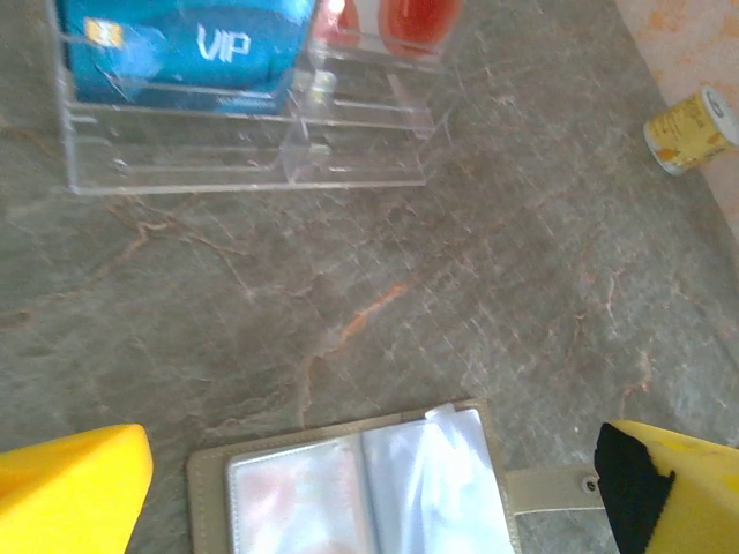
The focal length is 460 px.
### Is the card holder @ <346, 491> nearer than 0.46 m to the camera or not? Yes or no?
Yes

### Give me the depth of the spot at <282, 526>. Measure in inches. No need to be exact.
7 in

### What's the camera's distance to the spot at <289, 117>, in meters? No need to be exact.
0.23 m

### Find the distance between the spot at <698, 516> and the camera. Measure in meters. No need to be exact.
0.06 m

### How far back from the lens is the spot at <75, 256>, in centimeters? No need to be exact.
18 cm

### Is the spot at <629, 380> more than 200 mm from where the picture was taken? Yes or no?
Yes

